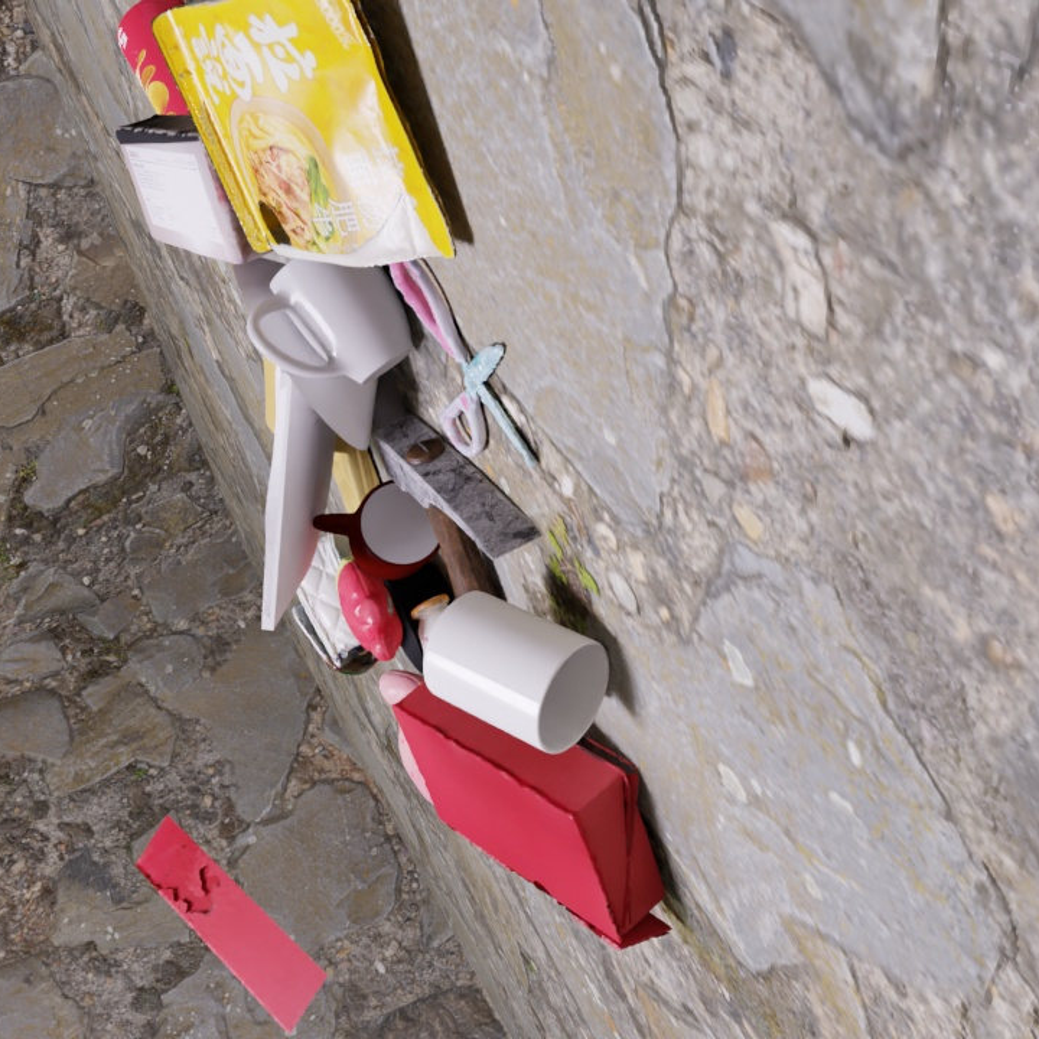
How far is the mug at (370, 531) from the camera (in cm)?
109.4
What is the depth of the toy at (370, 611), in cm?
115.8
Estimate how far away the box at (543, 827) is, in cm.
103.9
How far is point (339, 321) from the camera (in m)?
0.856
